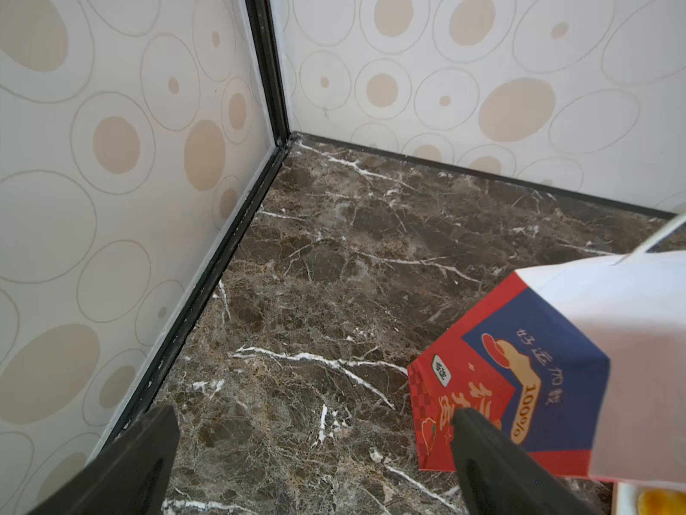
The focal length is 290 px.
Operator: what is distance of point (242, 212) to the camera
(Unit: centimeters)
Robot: 57.4 cm.
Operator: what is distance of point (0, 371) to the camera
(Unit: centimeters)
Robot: 24.3 cm.
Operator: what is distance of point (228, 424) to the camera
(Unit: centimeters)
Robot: 36.0 cm.
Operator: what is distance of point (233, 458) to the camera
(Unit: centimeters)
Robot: 34.3 cm.
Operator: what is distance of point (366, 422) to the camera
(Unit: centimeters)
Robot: 36.9 cm.
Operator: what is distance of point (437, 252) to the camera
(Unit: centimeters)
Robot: 49.0 cm.
